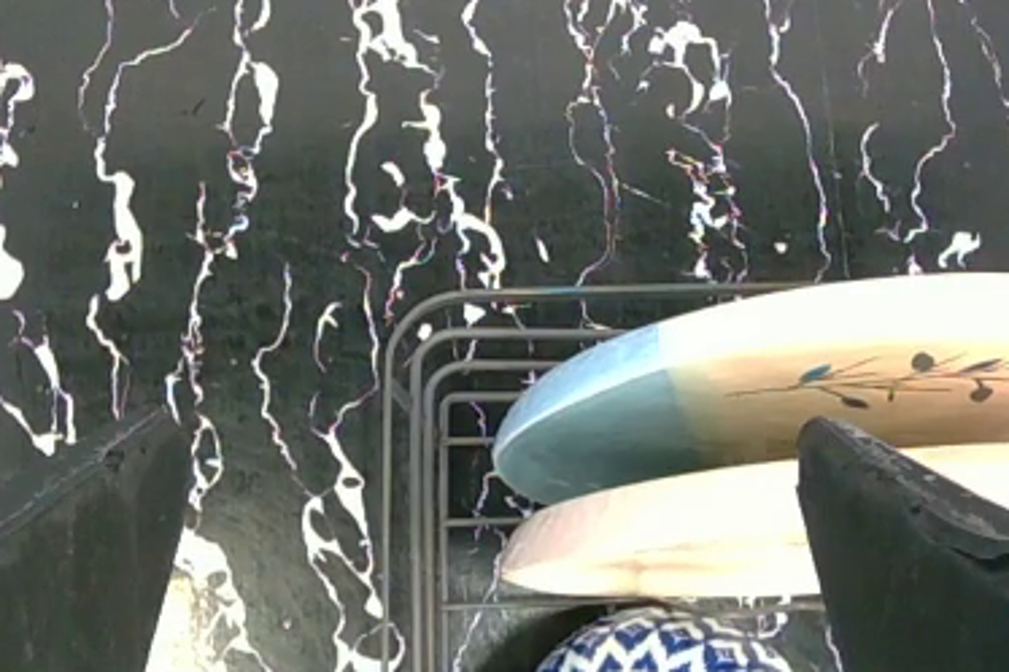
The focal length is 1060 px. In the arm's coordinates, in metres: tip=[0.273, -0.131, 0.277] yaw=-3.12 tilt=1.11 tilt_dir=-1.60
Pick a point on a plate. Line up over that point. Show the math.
Plate: pixel (942, 360)
Going straight down, the gripper lands at: (426, 518)
Offset right in the image: about 0.122 m
Offset up in the image: about 0.033 m
Image right, in the arm's axes = (cos(yaw), sin(yaw)) = (cos(-3.12), sin(-3.12)) = (-1.000, -0.022)
Image up, in the arm's axes = (-sin(yaw), cos(yaw)) = (0.022, -1.000)
Move = offset right * image right + offset up * image up = 0.122 * (-1.000, -0.022) + 0.033 * (0.022, -1.000) = (-0.121, -0.036) m
Goal = tip + move = (0.273, -0.131) + (-0.121, -0.036) = (0.152, -0.167) m
Distance to move = sqrt((-0.121)^2 + (-0.036)^2) = 0.126 m
Lined up already (within 0.02 m)? 0.126 >= 0.02, so no
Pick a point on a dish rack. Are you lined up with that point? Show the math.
Dish rack: pixel (462, 643)
Going straight down, the gripper lands at: (426, 518)
Offset right in the image: about 0.015 m
Offset up in the image: about -0.046 m
Image right, in the arm's axes = (cos(yaw), sin(yaw)) = (cos(-3.12), sin(-3.12)) = (-1.000, -0.022)
Image up, in the arm's axes = (-sin(yaw), cos(yaw)) = (0.022, -1.000)
Move = offset right * image right + offset up * image up = 0.015 * (-1.000, -0.022) + (-0.046) * (0.022, -1.000) = (-0.016, 0.046) m
Goal = tip + move = (0.273, -0.131) + (-0.016, 0.046) = (0.257, -0.085) m
Distance to move = sqrt((-0.016)^2 + 0.046^2) = 0.049 m
Lined up (within 0.02 m)? 0.049 >= 0.02, so no
